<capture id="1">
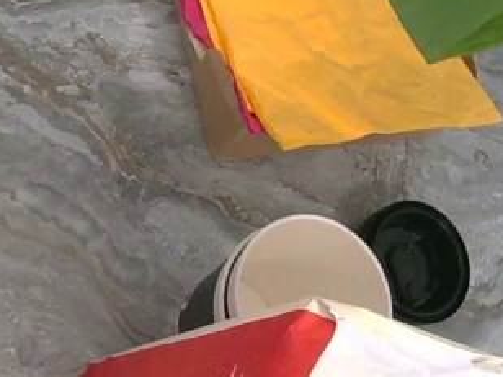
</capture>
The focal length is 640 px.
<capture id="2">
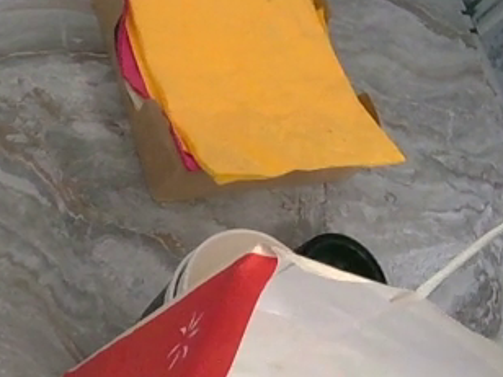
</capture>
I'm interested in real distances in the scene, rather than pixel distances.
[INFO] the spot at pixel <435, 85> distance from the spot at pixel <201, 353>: 64 cm
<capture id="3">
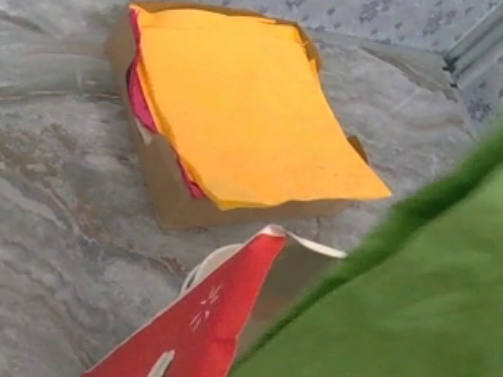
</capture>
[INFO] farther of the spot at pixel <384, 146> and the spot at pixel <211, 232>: the spot at pixel <384, 146>
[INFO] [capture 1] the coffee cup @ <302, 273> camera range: 33 cm
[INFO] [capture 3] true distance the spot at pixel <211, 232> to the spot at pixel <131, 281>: 10 cm
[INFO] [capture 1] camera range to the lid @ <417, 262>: 50 cm
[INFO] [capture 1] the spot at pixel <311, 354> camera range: 16 cm
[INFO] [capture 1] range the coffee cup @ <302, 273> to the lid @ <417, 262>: 19 cm
